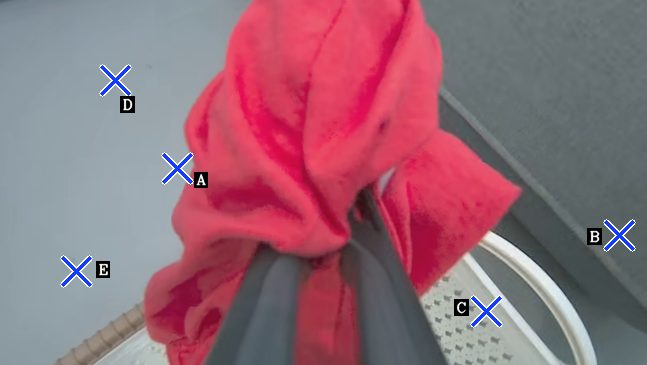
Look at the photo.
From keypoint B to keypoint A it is 420 mm.
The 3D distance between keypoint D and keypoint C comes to 477 mm.
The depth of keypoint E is 349 mm.
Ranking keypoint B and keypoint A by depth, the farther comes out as keypoint A.
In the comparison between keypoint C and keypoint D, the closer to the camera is keypoint C.
